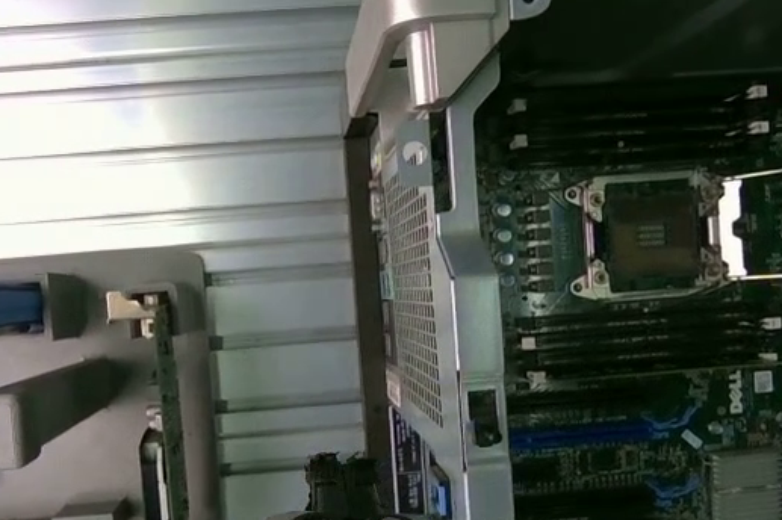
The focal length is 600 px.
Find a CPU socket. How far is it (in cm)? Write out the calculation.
Position in the image: (651, 230)
Edges: (584, 239), (717, 231)
Apparent span = √((717 − 584)² + (239 − 231)²) = 133 px
Actual span ≈ 8.1 cm
Distance = focal length × actual span / apparent span = 600 × 8.1 / 133 = 36.5 cm
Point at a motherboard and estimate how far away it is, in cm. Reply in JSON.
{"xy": [637, 201], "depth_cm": 35.4}
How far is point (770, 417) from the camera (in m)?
0.363
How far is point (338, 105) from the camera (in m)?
0.364
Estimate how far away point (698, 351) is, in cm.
35.8
